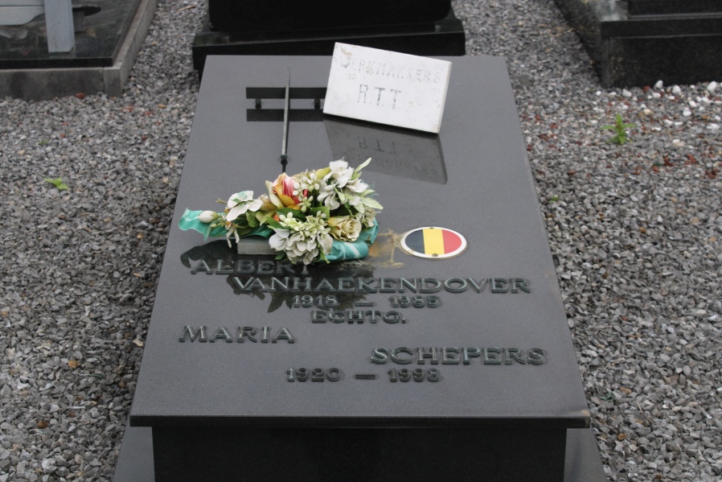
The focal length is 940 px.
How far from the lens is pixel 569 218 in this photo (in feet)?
14.4

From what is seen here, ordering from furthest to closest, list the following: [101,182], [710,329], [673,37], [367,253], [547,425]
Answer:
[673,37] > [101,182] > [710,329] > [367,253] > [547,425]

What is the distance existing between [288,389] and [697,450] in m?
1.54

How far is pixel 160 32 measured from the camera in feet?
21.0

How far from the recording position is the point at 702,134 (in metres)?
5.10

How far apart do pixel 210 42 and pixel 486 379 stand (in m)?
3.64

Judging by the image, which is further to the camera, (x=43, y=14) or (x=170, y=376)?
(x=43, y=14)

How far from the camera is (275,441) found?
2459mm

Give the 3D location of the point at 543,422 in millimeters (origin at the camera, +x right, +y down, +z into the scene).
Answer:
(454, 451, 2350)

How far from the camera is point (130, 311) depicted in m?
3.75

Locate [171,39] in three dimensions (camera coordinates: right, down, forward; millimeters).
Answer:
(-1260, -1337, 6279)

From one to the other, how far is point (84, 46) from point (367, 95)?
2489 millimetres

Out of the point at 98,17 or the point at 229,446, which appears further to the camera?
the point at 98,17

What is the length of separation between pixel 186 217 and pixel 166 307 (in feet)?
1.16

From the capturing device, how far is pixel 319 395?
239cm

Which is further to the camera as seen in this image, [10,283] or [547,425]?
[10,283]

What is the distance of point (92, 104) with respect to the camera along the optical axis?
536 centimetres

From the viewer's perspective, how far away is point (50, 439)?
314 cm

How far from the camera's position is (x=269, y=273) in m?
2.82

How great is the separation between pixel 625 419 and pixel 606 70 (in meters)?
2.88

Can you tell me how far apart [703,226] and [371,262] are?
6.94 ft

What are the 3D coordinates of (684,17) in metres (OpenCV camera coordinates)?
(1.86, -1.29, 5.45)

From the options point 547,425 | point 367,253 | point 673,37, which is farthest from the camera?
point 673,37
